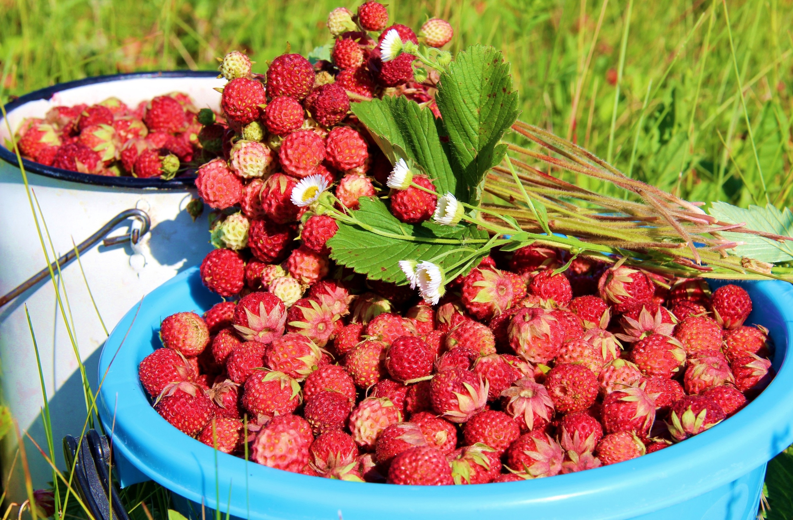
The camera is separated from the ripe red strawberry located at (420, 468) by 0.22 meters.
In camera coordinates, the green strawberry leaf located at (397, 249) has a depth of 0.28 meters.
Depth-wise, of pixel (142, 374) and pixel (2, 346), the nearer is pixel (142, 374).
The range from the camera to pixel (217, 276) is 0.30 meters.
